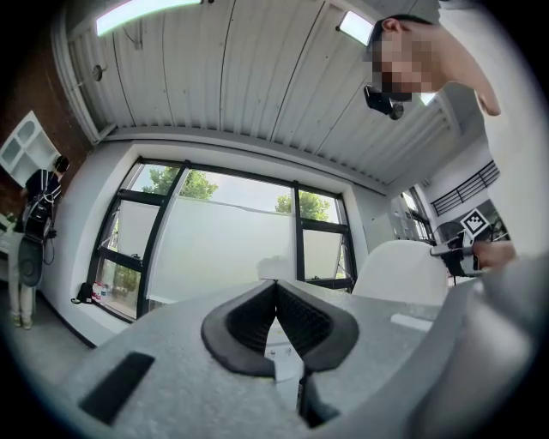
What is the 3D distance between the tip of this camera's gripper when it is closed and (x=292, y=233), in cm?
159.1

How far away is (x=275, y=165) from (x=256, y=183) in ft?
1.275

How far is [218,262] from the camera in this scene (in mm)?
1308

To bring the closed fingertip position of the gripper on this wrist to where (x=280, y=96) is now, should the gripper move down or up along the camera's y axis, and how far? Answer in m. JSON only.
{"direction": "up", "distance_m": 1.406}

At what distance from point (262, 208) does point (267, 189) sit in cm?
34.7

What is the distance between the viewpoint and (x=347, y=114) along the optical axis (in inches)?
48.87

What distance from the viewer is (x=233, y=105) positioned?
1.238m

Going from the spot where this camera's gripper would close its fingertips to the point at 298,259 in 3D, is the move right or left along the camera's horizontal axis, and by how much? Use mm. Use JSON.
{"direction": "right", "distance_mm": 283}

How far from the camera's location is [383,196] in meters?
2.311

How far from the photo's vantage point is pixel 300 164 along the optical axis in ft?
6.020

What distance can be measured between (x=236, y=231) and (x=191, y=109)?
5.525ft

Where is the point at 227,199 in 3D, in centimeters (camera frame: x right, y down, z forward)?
(-62.0, -21.8, 164.7)

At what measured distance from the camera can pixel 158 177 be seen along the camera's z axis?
57.50 inches

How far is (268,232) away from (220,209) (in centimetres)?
67.7

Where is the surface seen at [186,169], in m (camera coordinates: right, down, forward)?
(-1.255, -0.665, 1.578)

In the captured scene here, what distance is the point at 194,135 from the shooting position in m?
1.373

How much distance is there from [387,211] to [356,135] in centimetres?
166.0

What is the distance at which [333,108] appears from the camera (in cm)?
121.0

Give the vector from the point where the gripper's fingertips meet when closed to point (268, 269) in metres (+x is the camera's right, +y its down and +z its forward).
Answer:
(-0.054, 0.334, 0.771)

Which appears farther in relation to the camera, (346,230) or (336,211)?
(336,211)

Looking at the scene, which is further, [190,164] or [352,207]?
[352,207]

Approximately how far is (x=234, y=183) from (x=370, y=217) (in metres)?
2.192

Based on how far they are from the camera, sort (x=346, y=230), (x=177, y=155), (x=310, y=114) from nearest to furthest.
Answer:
(x=310, y=114) → (x=177, y=155) → (x=346, y=230)

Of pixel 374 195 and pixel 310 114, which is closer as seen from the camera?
pixel 310 114

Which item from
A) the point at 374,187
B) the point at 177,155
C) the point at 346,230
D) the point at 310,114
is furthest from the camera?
the point at 374,187

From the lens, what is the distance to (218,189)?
5.446 ft

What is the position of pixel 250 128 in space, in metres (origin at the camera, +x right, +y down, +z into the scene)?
(-0.317, -1.180, 1.527)
